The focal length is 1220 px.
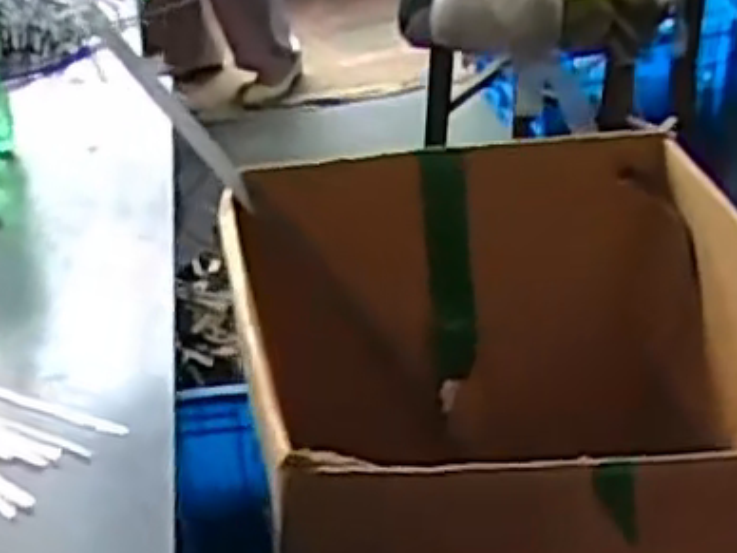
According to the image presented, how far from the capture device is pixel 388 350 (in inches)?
54.80

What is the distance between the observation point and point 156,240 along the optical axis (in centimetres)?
125.5

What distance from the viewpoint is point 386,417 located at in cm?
143.4

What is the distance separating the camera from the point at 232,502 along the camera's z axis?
1.533m

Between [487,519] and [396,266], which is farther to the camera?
[396,266]

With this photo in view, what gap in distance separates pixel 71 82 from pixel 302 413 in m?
0.567

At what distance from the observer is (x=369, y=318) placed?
135.6 cm

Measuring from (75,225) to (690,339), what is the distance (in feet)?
2.160

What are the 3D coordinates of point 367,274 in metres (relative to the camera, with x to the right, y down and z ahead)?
(-0.002, -0.002, 1.325)

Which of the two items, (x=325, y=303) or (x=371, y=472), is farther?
(x=325, y=303)

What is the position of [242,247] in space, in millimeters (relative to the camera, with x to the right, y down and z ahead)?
(-128, -29, 1226)

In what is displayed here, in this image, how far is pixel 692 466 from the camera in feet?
3.021

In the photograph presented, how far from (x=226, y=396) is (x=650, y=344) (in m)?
0.547

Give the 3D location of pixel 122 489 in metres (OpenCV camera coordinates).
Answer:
(-0.195, 0.169, 0.960)

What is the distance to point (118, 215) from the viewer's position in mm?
1279

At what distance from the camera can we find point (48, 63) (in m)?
1.646

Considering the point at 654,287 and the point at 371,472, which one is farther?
the point at 654,287

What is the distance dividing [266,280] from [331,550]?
1.373 ft

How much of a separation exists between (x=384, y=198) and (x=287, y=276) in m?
0.133

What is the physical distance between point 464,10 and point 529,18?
14.1cm

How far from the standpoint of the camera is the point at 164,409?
101.1 cm
